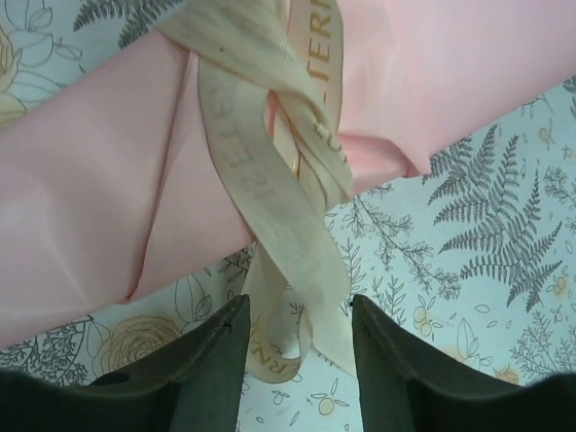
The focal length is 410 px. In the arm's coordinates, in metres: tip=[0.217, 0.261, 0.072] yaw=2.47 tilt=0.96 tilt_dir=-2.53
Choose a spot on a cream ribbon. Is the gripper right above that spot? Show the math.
Cream ribbon: at (249, 59)
Going straight down, the gripper lands at: (271, 296)
Error right in the picture ≈ -0.023 m
Error up in the picture ≈ 0.082 m
Picture right, in the arm's axes = (cos(yaw), sin(yaw)) = (cos(2.47), sin(2.47)) = (-0.783, 0.622)
Picture up, in the arm's axes = (-sin(yaw), cos(yaw)) = (-0.622, -0.783)
Move = error right · picture right + error up · picture up = -0.023 · (-0.783, 0.622) + 0.082 · (-0.622, -0.783) = (-0.033, -0.079) m
Goal = tip + move = (0.217, 0.261) + (-0.033, -0.079) = (0.184, 0.182) m
Length of the move = √((-0.033)² + (-0.079)²) = 0.086 m
Lined up (within 0.02 m)? 0.086 ≥ 0.02, so no
